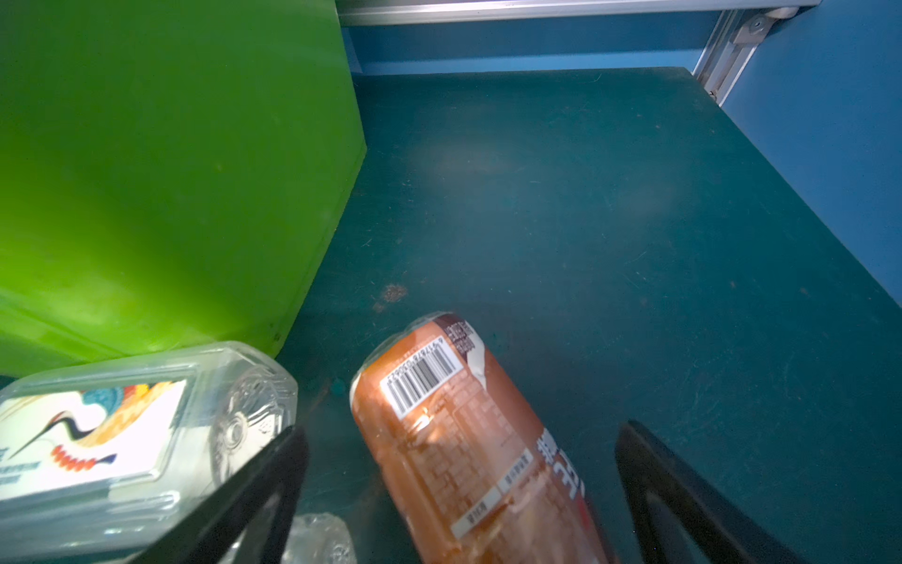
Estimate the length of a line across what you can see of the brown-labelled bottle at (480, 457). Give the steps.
Physical size ≈ 5.5 cm
Opposite edges: (393, 500), (544, 427)
Size in the image = sqrt((544 - 393)^2 + (500 - 427)^2) = 168 px
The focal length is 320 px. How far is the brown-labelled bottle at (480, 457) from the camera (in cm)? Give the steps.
Depth = focal length * physical size / size in the image = 320 * 5.5 / 168 = 10.5 cm
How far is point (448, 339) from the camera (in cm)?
11.8
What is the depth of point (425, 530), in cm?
9.5
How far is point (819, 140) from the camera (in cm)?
27.6
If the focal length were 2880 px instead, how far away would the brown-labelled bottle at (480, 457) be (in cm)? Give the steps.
Depth = focal length * physical size / size in the image = 2880 * 5.5 / 168 = 94.3 cm
